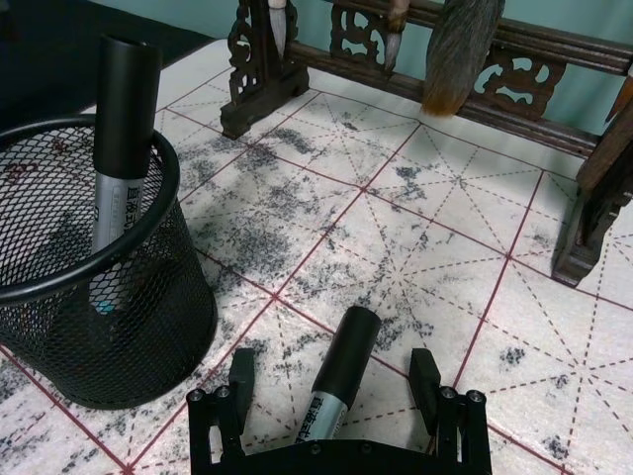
> I'd like the distance from the camera to the tall dark wooden brush rack at pixel (427, 14). Answer in inches. Leave out the unit.
8.4
> I'd like to know which is nearer the camera: the spot at (498, 230) or the spot at (587, 299).
spot at (587, 299)
> How far off is the pen holder at pixel (148, 327) from whoever took this picture, in inches? Leave out the unit.
5.8
> Quick one: depth of the spot at (598, 184), in inches? Leave out the unit.
8.6
> Which is closer: the spot at (155, 437), the spot at (612, 257)?
spot at (155, 437)
